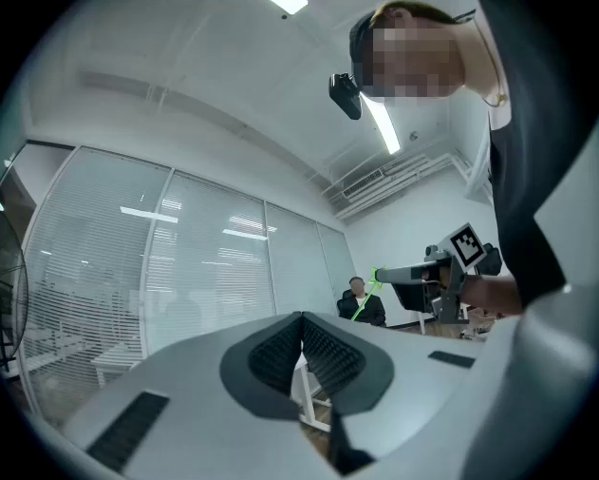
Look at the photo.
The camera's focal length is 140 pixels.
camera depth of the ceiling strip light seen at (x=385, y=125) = 131 cm
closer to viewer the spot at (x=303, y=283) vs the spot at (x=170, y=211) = The spot at (x=170, y=211)
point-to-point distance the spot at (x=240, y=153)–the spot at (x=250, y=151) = 20 cm
